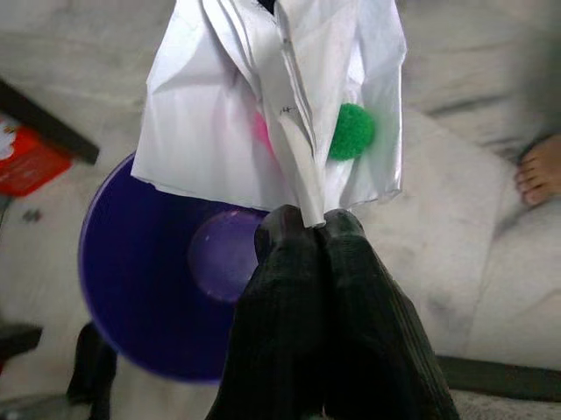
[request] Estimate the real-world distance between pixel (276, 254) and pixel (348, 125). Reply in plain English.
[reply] About 7.0 cm.
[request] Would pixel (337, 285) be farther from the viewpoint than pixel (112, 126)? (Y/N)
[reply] N
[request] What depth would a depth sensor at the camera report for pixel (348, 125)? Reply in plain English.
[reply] The camera is 12.2 cm from pixel (348, 125).
